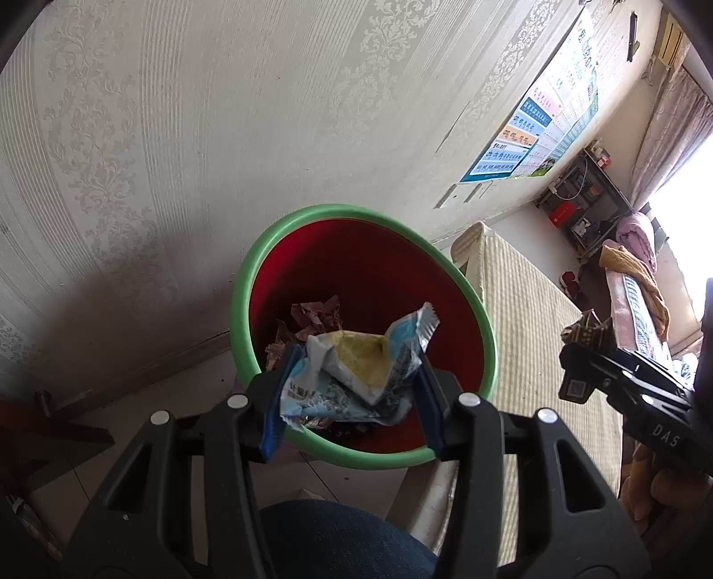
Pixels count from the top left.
Q: What's the straight distance from the spot at pixel (165,372) over to the spot at pixel (158,305) in metres? Leave out the unit.
A: 0.269
Q: Need depth of the spot at pixel (287,152) from the camera. In metres, please. Leave out the unit.
A: 0.264
Q: Depth to the spot at pixel (254,278), please. In metres, please. Leave out the unit.
A: 0.195
Q: The spot at pixel (165,372) farther than the spot at pixel (372,391) by in metres? Leave out the unit.
A: 0.386
Q: Taking depth into account, what's the distance between the spot at pixel (254,278) and the spot at pixel (437,178) in metres? Leave out the unit.
A: 0.469
Q: Quick one: depth of the spot at pixel (437,178) in metres? Leave out the unit.
A: 0.533
Q: Which is nearest the camera out of the spot at pixel (158,305) and the spot at pixel (424,153)?
A: spot at pixel (158,305)
Q: What distance is there between the spot at pixel (424,153) and the spot at pixel (287,152) in metres? Leave out the unit.
A: 0.258
